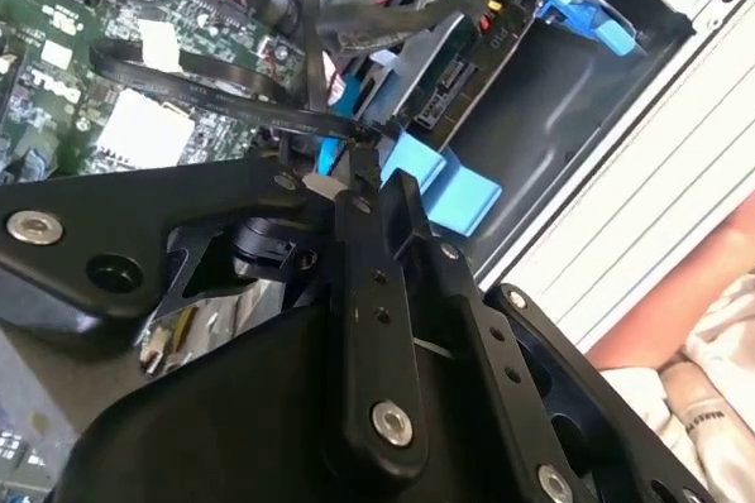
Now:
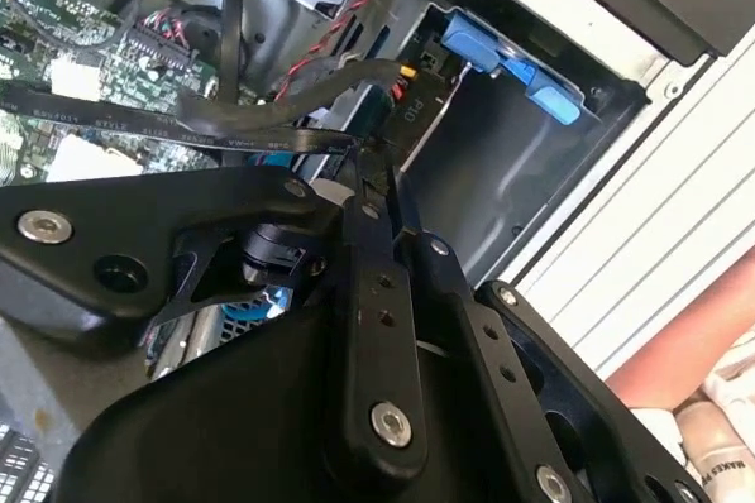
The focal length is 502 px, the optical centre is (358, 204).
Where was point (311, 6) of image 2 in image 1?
out of view
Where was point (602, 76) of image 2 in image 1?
[657, 10]
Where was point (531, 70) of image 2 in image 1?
[592, 10]
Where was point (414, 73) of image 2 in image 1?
[500, 7]
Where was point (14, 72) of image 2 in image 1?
[78, 27]
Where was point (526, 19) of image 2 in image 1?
out of view
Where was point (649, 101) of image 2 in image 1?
[694, 32]
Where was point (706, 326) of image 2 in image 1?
[687, 291]
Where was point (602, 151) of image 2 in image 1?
[651, 77]
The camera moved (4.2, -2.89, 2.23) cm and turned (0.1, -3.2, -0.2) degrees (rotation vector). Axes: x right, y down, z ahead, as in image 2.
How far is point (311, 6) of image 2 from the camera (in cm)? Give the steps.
Same point in image 1: out of view, so can't triangulate
Estimated depth ≈ 18.6 cm
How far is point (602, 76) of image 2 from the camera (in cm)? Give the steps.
Same point in image 1: (657, 10)
Lens distortion: small
Without the rotation = (657, 10) rotated by (-0.1, 3.2, 0.2) degrees = (697, 5)
Parallax in x = 697 - 602 = 95 px
Pixels from centre = 697 - 358 = 339 px
Depth = (focal length * move right - pixels from centre * move ahead) / parallax = (502 * 4.2 - 339 * 2.23) / 95 = (2108.4 - 755.97) / 95 = 1352.43 / 95 = 14.2 cm
